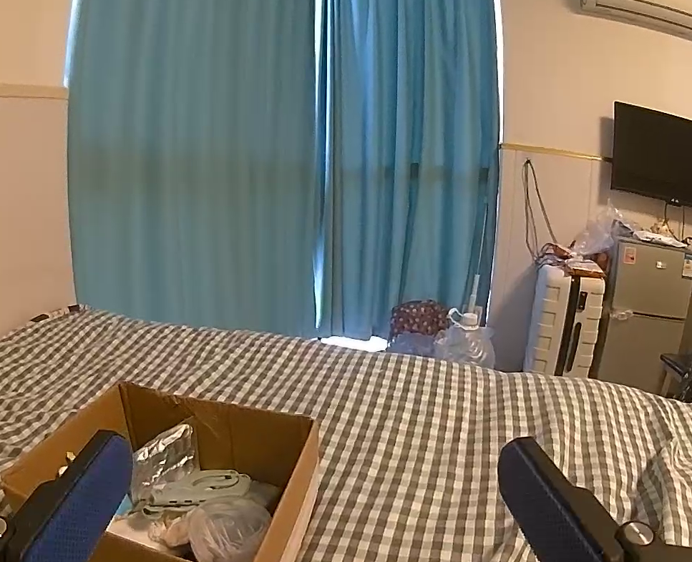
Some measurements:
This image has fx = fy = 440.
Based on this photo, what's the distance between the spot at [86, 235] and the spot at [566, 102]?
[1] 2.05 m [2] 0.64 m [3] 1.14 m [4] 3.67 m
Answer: 1
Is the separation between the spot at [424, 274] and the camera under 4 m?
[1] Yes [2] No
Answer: 1
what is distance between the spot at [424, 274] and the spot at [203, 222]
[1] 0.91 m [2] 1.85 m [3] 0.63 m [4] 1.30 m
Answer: 4
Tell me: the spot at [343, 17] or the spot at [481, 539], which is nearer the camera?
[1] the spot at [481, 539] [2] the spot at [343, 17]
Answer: 1
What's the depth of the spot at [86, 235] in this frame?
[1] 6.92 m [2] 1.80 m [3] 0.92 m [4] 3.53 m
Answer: 3
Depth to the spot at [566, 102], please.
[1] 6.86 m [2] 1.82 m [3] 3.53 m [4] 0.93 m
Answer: 2
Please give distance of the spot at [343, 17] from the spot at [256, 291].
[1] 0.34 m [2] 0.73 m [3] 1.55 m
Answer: 3
